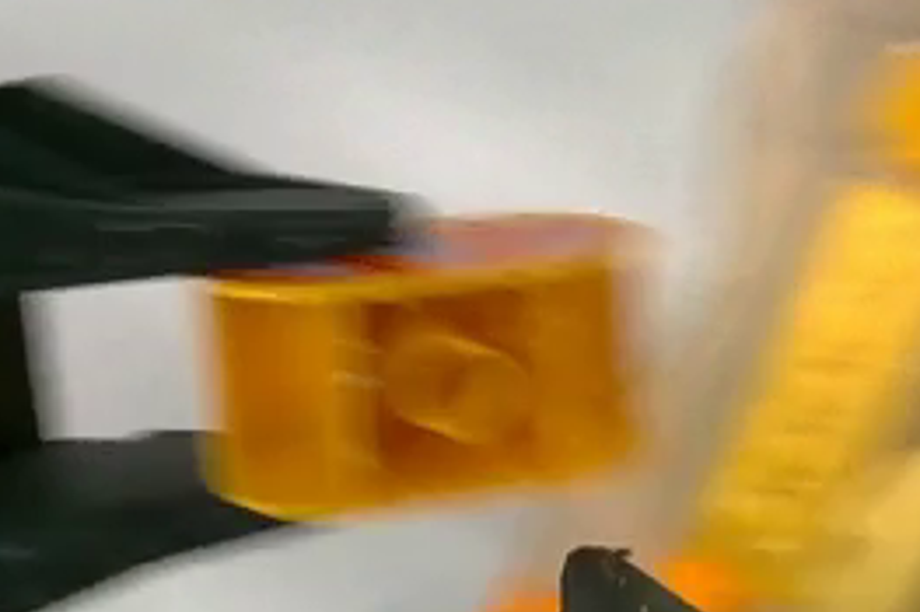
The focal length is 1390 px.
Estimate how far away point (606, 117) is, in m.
0.364
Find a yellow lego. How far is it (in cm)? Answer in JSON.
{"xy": [456, 361], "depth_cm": 18.4}
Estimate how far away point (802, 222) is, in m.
0.325
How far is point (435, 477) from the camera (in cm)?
18.4
